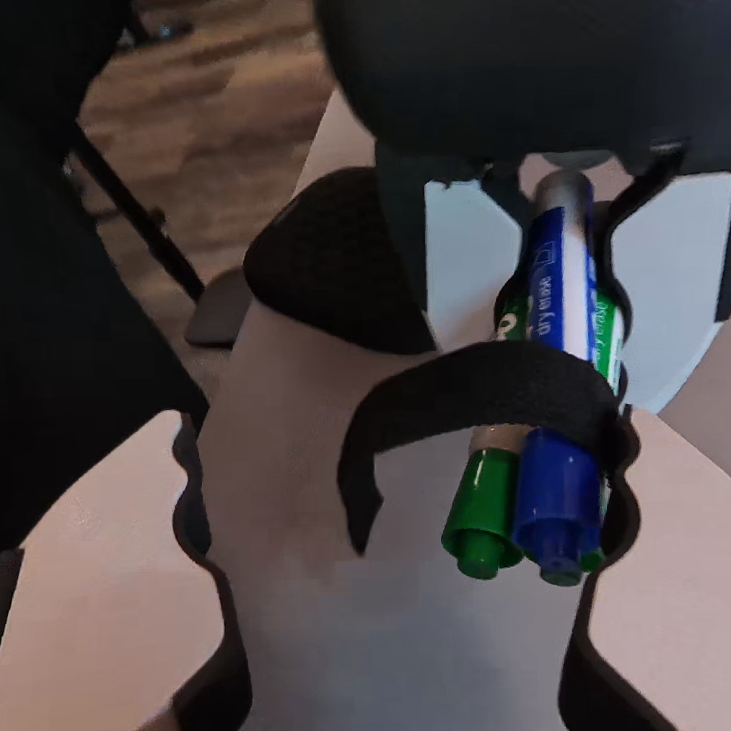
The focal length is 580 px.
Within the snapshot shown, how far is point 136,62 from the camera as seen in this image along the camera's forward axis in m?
3.257

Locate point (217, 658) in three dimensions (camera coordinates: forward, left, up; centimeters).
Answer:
(6.7, 1.7, -3.6)

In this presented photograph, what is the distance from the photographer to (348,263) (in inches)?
14.41

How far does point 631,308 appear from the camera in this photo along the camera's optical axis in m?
0.157

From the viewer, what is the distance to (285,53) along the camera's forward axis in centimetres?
271.8

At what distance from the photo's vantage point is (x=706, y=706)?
57 millimetres

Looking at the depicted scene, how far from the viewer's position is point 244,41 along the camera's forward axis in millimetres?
2978

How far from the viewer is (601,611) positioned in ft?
0.230

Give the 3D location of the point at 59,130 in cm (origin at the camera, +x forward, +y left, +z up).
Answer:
(33.7, 15.7, 11.8)

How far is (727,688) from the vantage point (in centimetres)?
5.9

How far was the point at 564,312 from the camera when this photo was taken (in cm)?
14.1

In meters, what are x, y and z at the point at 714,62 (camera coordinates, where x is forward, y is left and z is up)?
(0.055, -0.032, 0.027)
